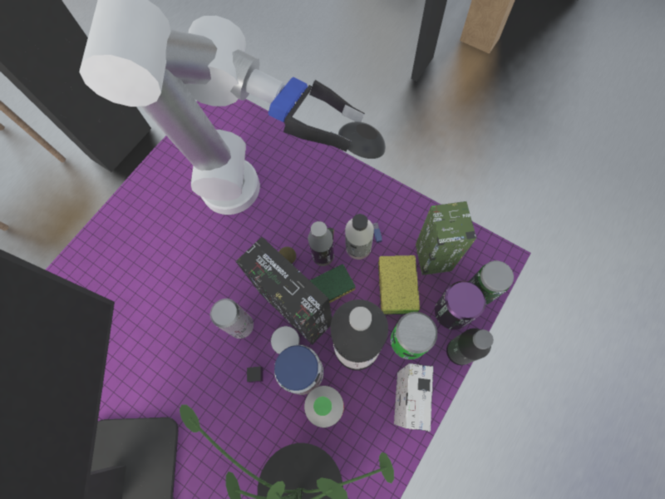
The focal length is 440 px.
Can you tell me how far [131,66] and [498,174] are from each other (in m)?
1.643

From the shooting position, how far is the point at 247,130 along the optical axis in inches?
42.09

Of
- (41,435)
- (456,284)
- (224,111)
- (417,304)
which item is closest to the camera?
(41,435)

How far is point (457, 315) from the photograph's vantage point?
2.582 ft

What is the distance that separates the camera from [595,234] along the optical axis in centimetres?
178.0

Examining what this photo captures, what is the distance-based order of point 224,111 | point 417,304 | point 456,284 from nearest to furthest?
point 456,284 → point 417,304 → point 224,111

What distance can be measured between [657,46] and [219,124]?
2205 mm

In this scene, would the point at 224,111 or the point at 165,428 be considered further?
the point at 224,111

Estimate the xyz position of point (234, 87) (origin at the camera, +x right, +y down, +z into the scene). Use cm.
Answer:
(-17.2, -28.5, 76.8)

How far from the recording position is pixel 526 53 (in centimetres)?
210.8

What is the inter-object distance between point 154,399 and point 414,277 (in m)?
0.571

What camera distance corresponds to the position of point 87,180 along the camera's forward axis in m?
1.948

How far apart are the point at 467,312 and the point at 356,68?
1.659 meters

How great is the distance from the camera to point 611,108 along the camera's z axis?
1.985 meters

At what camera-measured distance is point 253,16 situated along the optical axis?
225.2cm

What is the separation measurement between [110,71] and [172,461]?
67.2 cm

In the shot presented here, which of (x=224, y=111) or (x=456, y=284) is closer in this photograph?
(x=456, y=284)

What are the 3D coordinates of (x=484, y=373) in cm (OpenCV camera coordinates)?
(56.0, 45.6, 160.9)

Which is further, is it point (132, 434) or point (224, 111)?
point (224, 111)

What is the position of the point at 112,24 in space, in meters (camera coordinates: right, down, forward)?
(-0.291, -0.297, 0.576)

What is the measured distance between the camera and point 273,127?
107.0 cm

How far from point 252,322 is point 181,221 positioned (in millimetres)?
296

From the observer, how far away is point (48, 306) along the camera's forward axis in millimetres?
603
